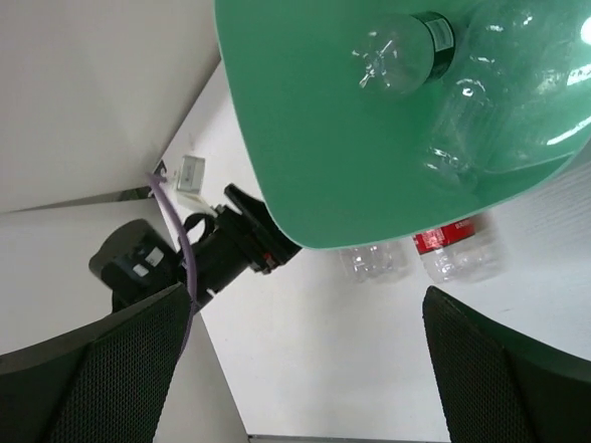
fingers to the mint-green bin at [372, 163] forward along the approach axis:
0.17 m
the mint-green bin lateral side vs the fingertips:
right
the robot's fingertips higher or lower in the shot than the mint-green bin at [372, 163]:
lower
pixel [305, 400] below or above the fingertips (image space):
below
